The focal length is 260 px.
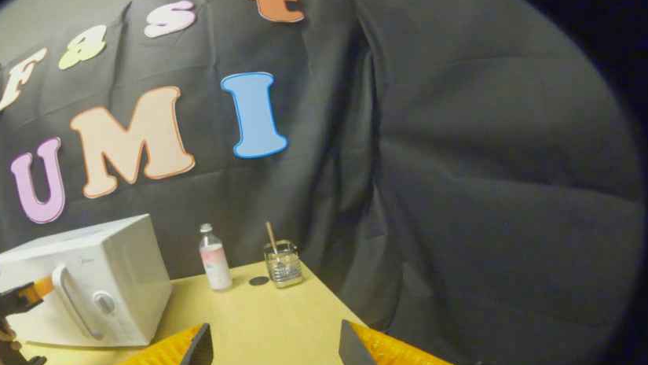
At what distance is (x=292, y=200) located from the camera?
2.529ft

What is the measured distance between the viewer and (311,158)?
2.568ft

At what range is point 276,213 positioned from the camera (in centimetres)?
75.8

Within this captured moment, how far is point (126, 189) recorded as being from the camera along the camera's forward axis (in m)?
0.568

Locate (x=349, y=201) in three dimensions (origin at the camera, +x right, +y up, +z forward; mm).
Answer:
(89, -72, 864)

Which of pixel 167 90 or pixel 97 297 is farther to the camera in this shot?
pixel 167 90

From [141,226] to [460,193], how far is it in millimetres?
811

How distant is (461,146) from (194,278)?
88.5 cm

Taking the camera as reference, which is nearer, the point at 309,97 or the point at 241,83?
the point at 241,83

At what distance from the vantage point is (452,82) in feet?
1.925

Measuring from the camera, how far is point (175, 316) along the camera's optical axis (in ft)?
1.380

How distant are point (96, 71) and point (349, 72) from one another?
0.861 meters

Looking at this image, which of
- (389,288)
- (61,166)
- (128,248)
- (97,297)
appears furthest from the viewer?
(389,288)

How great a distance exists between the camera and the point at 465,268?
0.603 m

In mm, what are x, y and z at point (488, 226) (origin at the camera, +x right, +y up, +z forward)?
(428, -99, 543)

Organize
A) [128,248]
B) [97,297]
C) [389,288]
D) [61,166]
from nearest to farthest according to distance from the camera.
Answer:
[97,297] → [128,248] → [61,166] → [389,288]

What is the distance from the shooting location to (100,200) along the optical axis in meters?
0.530

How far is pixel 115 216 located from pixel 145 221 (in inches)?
6.85

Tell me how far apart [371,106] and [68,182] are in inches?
40.23

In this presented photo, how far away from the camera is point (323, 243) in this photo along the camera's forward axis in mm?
831

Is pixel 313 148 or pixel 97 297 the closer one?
pixel 97 297

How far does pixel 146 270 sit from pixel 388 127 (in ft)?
2.760

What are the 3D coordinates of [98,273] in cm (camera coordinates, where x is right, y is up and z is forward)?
(-35.1, -15.0, 25.8)
